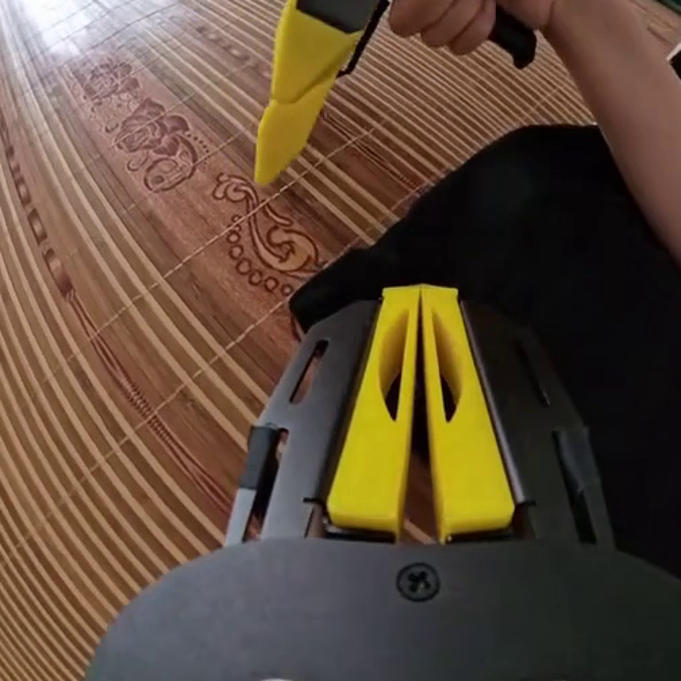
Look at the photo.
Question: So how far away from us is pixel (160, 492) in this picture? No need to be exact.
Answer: approx. 0.27 m

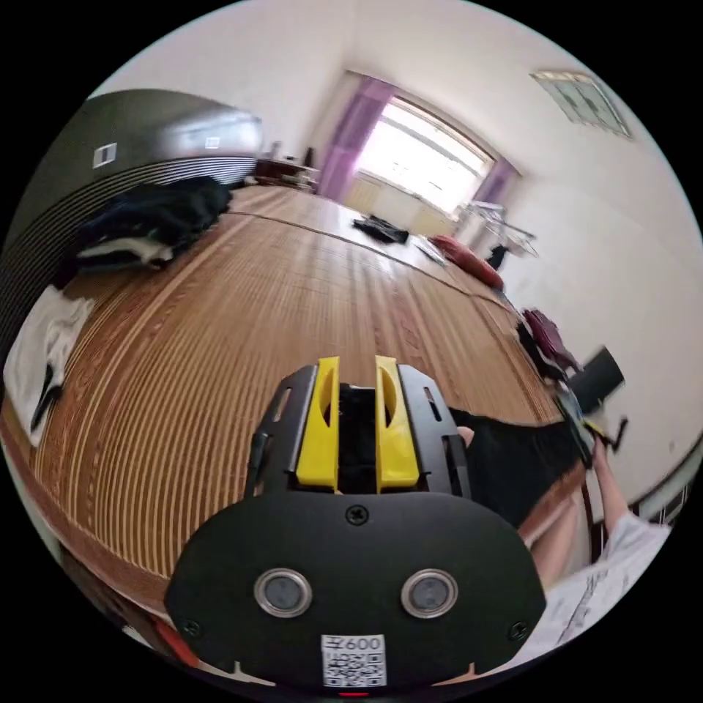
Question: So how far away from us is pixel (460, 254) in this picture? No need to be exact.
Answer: approx. 1.92 m

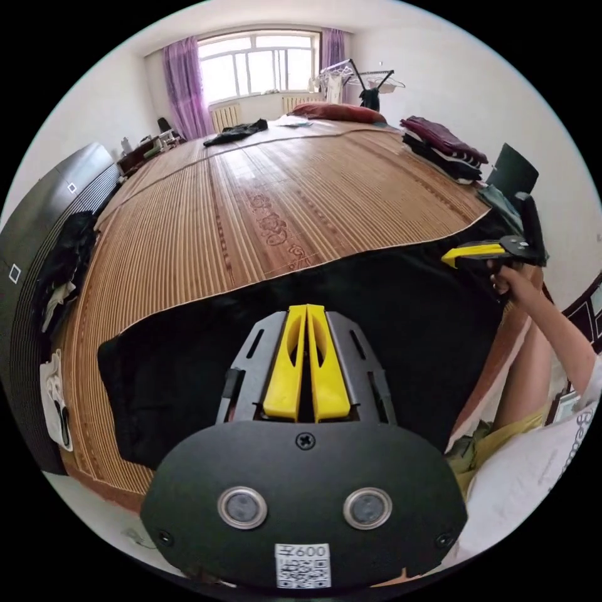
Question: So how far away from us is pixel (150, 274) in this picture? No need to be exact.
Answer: approx. 0.42 m

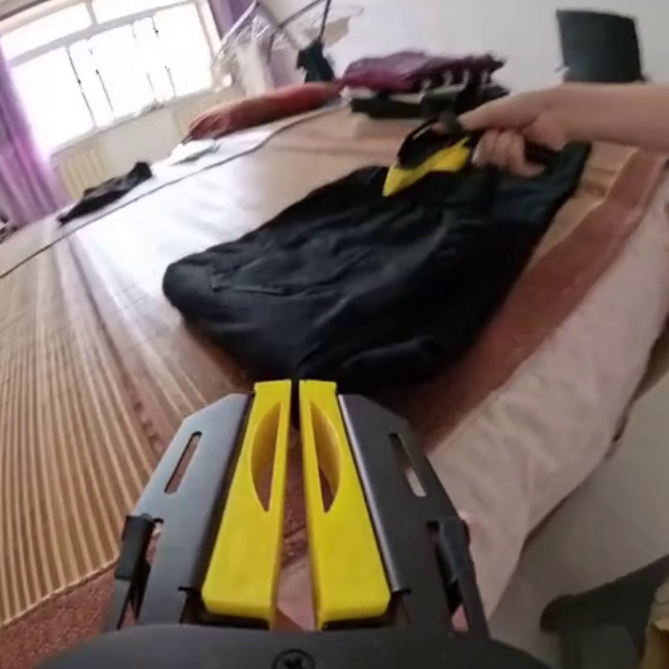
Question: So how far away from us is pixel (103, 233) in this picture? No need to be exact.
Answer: approx. 1.20 m

